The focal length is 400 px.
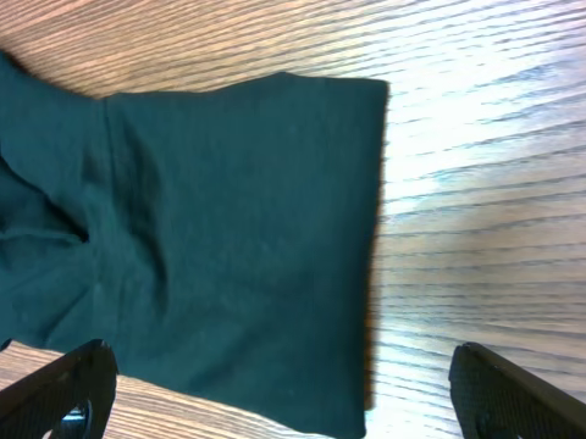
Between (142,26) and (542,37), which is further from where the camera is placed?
(142,26)

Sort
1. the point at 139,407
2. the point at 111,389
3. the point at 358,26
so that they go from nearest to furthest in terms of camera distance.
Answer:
1. the point at 111,389
2. the point at 358,26
3. the point at 139,407

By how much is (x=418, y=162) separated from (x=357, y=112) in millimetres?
41

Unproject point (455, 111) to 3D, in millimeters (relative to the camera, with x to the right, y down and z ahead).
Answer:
(79, -52, 192)

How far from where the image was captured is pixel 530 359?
0.637 ft

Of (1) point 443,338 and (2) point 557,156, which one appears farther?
(1) point 443,338

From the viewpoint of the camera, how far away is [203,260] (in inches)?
9.86

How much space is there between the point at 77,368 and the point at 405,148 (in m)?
0.174

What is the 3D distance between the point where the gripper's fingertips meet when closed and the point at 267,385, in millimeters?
168

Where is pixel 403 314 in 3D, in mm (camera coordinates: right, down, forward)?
(59, 51, 215)

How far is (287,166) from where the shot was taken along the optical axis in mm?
222

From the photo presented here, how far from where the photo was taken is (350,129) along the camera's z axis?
20.8 cm

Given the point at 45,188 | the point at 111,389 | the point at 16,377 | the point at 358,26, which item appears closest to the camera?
the point at 111,389

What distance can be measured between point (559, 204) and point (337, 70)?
0.410ft

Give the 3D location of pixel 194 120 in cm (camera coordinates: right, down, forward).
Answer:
(-6.0, -6.1, 24.0)

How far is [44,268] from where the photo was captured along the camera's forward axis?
0.280 metres

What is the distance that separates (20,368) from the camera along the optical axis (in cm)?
35.1

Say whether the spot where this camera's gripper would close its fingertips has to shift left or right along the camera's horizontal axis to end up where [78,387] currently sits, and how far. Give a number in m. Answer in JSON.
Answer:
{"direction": "left", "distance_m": 0.040}

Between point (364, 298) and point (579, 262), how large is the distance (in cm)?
10.2

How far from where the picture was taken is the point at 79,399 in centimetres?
7.9

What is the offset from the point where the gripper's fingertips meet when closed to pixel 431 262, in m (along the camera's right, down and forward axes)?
(0.074, -0.012, 0.111)

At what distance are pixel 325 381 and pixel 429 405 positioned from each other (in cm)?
5.7

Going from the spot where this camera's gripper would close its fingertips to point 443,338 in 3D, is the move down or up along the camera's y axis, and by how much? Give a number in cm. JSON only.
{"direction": "down", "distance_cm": 2.8}

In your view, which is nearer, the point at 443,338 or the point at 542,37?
the point at 542,37

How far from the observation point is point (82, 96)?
0.271 metres

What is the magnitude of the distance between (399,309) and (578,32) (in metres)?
0.150

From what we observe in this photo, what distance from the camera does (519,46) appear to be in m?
0.179
